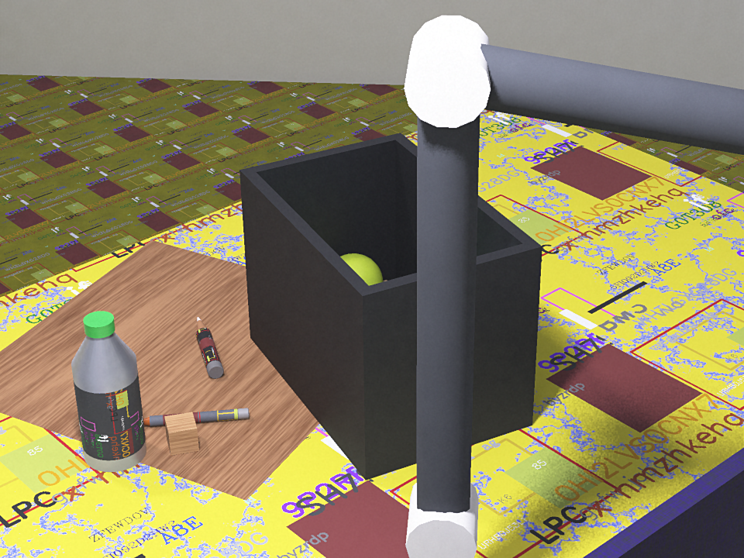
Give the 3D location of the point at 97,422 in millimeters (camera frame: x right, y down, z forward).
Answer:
(-277, 145, 1480)

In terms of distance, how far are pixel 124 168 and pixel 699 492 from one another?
3024 mm

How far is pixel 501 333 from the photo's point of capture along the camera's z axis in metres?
1.489

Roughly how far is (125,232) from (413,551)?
2.668m

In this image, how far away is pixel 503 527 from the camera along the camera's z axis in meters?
1.431

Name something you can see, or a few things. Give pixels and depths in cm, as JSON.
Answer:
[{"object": "block", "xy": [181, 433], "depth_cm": 152.3}]

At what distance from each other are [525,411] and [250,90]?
3.149 metres

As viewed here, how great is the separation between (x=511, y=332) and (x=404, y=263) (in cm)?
27.2

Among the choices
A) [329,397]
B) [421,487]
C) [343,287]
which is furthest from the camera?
[329,397]

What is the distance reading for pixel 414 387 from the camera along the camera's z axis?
4.815ft

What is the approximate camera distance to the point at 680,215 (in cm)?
197.1

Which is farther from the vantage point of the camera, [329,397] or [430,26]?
[329,397]

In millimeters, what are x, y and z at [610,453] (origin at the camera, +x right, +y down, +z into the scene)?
(248, 182, 1529)

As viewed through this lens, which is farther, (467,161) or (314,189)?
(314,189)

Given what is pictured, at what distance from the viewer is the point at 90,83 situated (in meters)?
4.634

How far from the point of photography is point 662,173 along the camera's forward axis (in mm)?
2080

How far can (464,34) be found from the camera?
3.401 feet

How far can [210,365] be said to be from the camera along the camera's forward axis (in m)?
1.648
